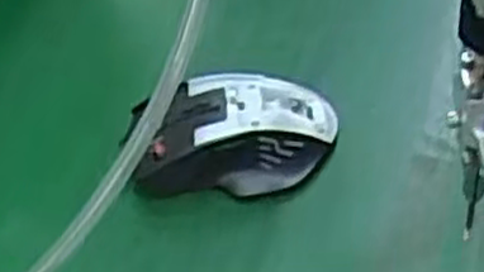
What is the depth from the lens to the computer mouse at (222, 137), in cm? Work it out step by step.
Edges: (153, 136), (336, 142)
True size across the view ≈ 10.1 cm
Size in the image = √((336 − 153)² + (142 − 136)²) = 183 px
Focal length ≈ 920 px
Distance = focal length × true size ÷ size in the image = 920 × 10.1 ÷ 183 = 50.8 cm
